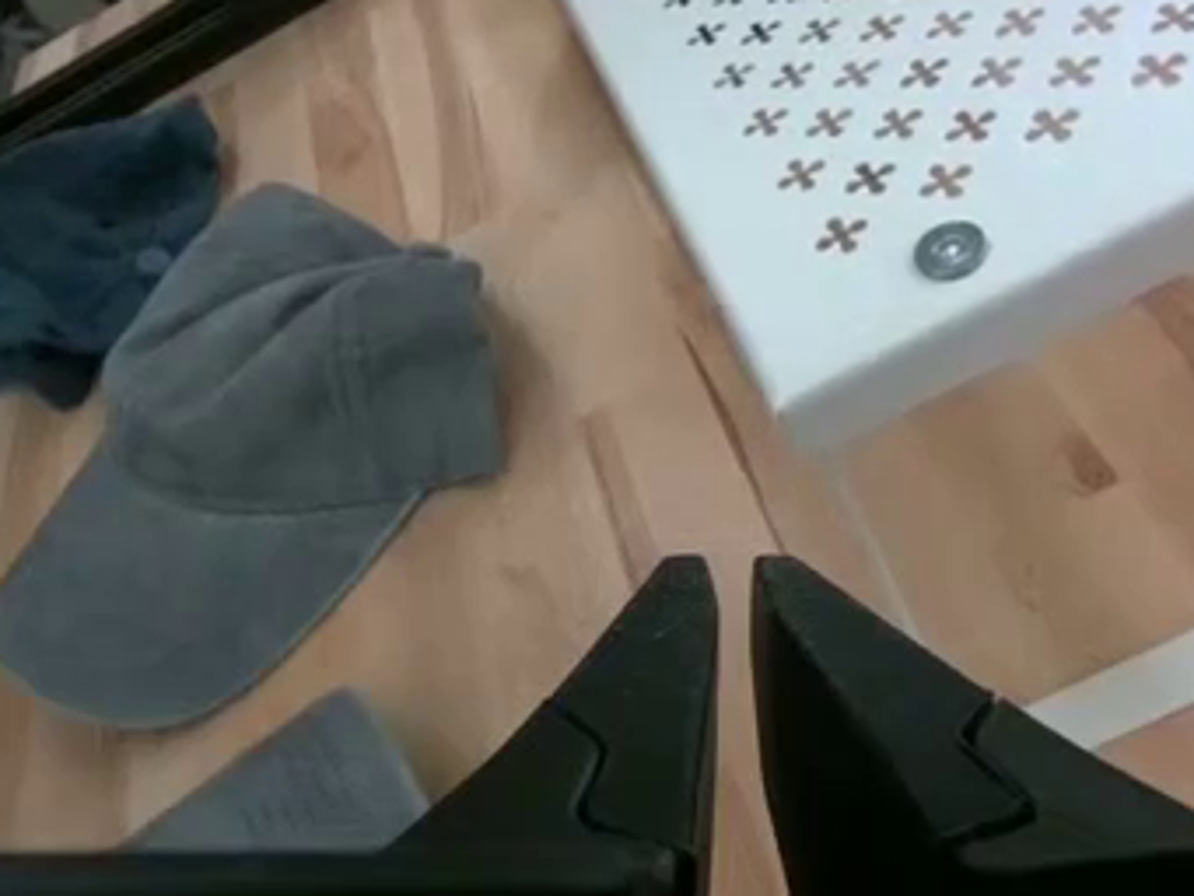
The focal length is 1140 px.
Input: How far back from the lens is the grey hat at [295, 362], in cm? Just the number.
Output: 37.1
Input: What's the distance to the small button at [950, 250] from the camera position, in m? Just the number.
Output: 0.143
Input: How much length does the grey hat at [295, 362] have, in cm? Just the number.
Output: 19.7
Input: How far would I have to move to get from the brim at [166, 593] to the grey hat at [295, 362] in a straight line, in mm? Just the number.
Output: 87
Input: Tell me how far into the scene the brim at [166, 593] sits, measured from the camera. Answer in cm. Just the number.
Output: 37.1
